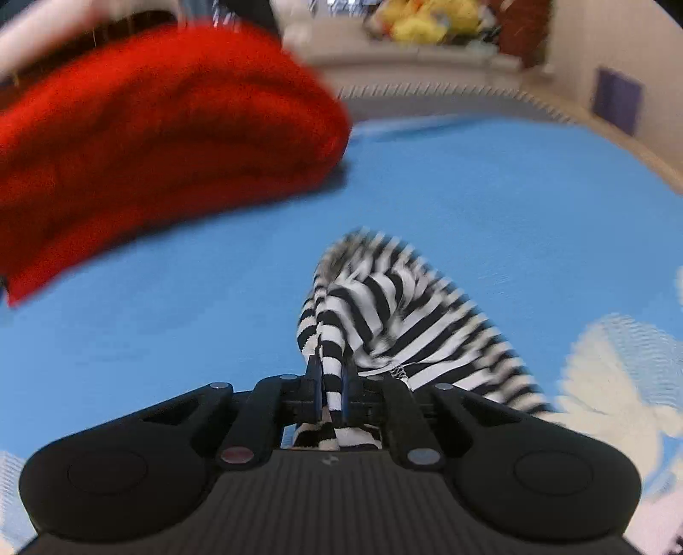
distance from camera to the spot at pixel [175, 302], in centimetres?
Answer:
About 28.9 centimetres.
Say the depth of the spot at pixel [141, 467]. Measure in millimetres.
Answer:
That's 49 millimetres.
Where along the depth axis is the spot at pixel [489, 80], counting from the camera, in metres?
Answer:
0.770 metres.
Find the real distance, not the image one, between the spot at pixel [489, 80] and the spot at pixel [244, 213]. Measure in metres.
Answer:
Roughly 0.918 metres in a straight line.
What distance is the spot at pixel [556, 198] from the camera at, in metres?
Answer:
I'd say 0.380 metres.
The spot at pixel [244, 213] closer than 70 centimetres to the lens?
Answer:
Yes
